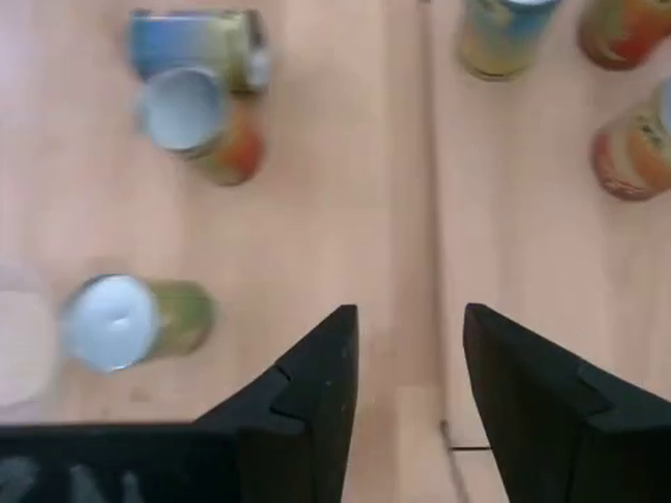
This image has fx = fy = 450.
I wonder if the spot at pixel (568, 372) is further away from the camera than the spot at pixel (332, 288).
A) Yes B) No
B
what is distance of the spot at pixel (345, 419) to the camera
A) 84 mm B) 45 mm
A
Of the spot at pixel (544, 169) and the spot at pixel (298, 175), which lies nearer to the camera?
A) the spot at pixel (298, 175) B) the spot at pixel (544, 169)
B
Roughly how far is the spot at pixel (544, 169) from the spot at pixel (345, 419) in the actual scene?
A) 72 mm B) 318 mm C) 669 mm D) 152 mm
B
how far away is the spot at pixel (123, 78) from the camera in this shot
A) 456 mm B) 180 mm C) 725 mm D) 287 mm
A
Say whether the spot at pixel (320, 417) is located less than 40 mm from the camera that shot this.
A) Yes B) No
B
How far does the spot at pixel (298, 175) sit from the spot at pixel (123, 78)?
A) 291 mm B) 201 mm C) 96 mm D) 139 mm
B
